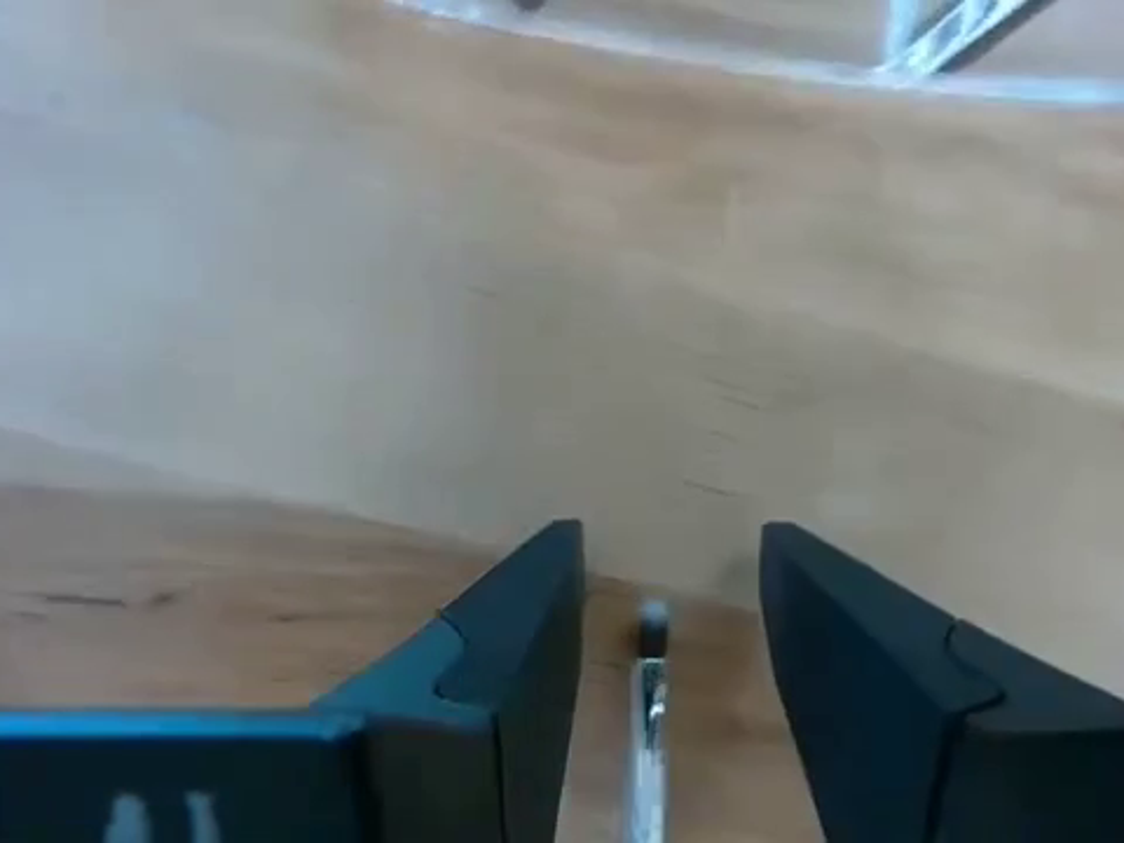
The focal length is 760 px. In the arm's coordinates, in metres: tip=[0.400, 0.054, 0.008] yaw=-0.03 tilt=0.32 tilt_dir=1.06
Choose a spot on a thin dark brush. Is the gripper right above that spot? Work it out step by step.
Thin dark brush: pixel (649, 687)
Spot straight below the gripper: (681, 557)
Error right in the picture ≈ -0.004 m
Error up in the picture ≈ -0.020 m
Picture right, in the arm's axes = (cos(yaw), sin(yaw)) = (cos(-0.03), sin(-0.03)) = (1.000, -0.030)
Picture up, in the arm's axes = (-sin(yaw), cos(yaw)) = (0.030, 1.000)
Move = error right · picture right + error up · picture up = -0.004 · (1.000, -0.030) + (-0.020) · (0.030, 1.000) = (-0.005, -0.020) m
Goal = tip + move = (0.400, 0.054) + (-0.005, -0.020) = (0.395, 0.034) m
Length of the move = √((-0.005)² + (-0.020)²) = 0.021 m
Lined up (within 0.02 m)? 0.021 ≥ 0.02, so no
